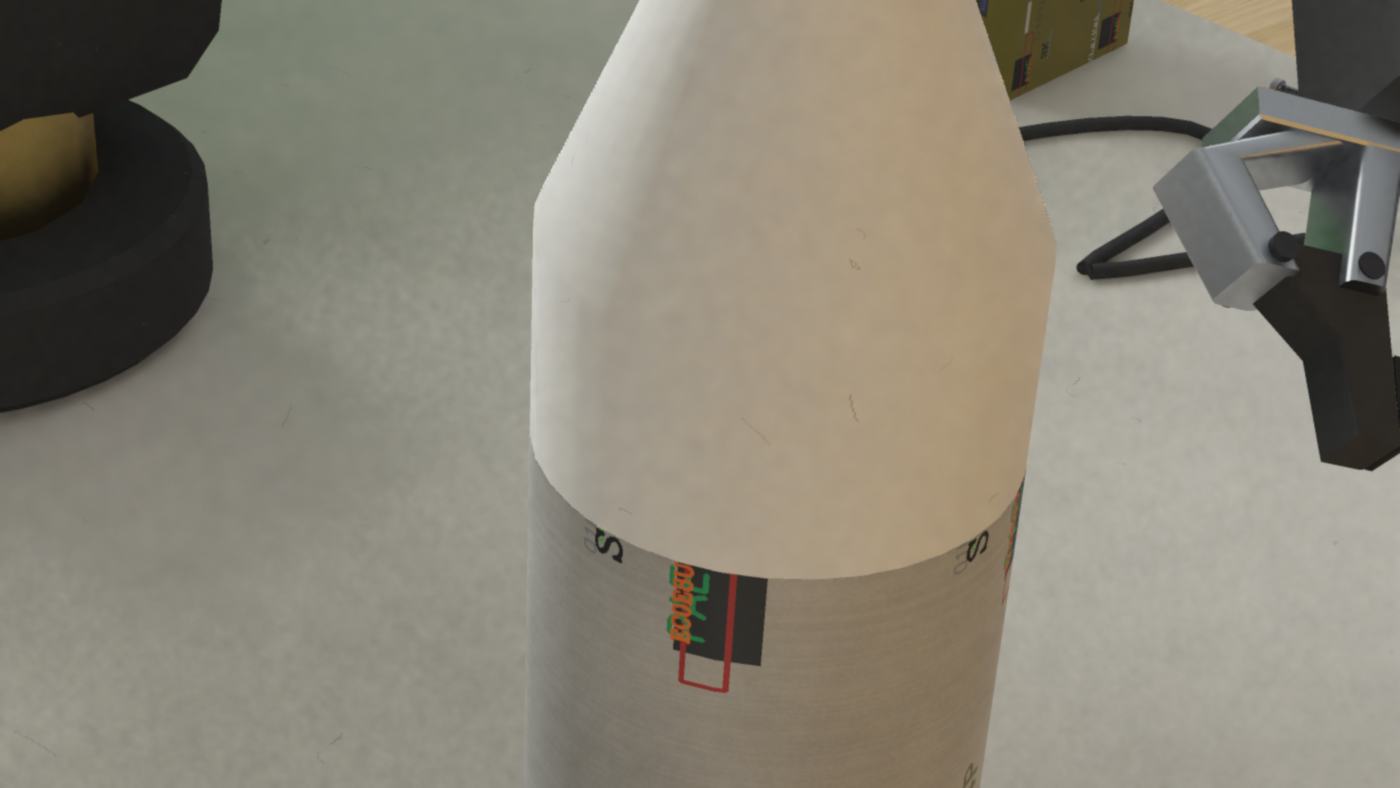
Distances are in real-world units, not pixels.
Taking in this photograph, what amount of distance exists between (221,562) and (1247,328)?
11.91 inches

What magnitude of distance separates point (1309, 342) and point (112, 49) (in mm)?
366

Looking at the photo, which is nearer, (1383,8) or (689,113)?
(689,113)

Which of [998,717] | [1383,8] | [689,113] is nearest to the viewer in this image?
[689,113]

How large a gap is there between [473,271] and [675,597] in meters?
0.376

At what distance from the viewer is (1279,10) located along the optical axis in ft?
8.584

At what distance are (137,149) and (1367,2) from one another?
0.398m

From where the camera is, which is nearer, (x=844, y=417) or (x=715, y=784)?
(x=844, y=417)

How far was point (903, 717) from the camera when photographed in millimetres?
368

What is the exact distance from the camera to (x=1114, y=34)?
2.842ft

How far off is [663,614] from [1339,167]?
0.428 feet

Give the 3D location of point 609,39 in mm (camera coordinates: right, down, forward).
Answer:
(-31, -123, 858)

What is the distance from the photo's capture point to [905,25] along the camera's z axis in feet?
1.064

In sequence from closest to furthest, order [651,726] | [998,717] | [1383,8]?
1. [651,726]
2. [1383,8]
3. [998,717]

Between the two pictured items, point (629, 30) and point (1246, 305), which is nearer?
point (629, 30)

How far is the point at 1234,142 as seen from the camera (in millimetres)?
376

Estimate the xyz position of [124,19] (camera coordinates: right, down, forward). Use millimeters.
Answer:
(-147, -96, 635)

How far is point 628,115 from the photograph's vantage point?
1.102ft

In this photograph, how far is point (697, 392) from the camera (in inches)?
13.14

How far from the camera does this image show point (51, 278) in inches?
24.93

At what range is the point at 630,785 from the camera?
375mm

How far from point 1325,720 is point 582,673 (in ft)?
0.826

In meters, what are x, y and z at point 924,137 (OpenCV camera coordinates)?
(0.030, -0.034, 0.328)
